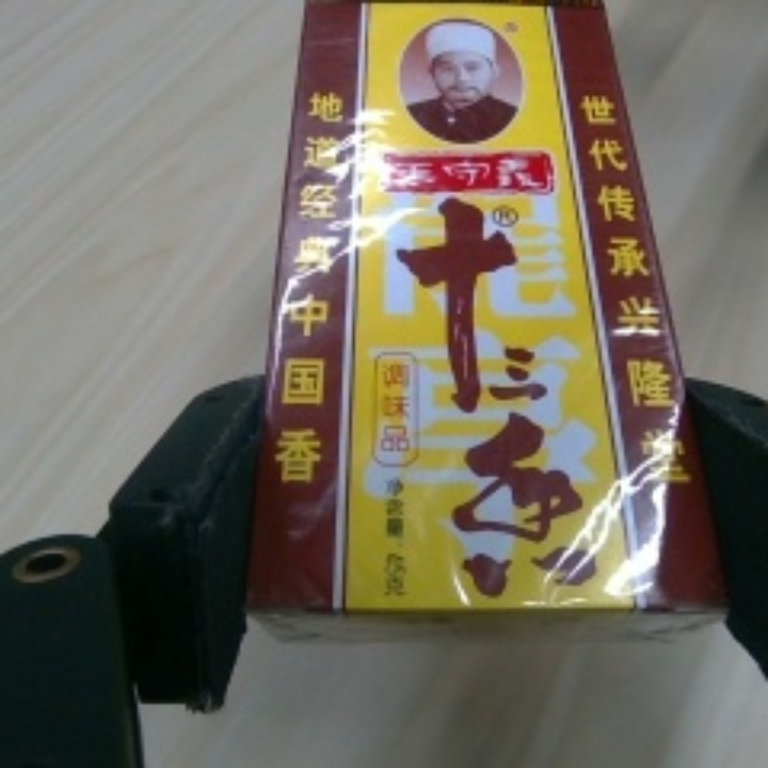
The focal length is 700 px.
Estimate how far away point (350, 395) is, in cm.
8.4
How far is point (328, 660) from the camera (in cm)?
14.8
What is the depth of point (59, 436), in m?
0.18
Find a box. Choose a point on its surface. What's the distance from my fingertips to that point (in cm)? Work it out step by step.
Where the fingertips would meet: pixel (472, 430), depth ≈ 11.4 cm
Box: pixel (478, 321), depth ≈ 8.8 cm
Ahead = object depth − fingertip depth = 8.8 − 11.4 = -2.6 cm
Right of the fingertips ≈ -0.1 cm
Down from the fingertips ≈ -1.5 cm
Distance = √(ahead² + right² + down²) = √((-2.6)² + (-0.1)² + (-1.5)²) = 3.0 cm
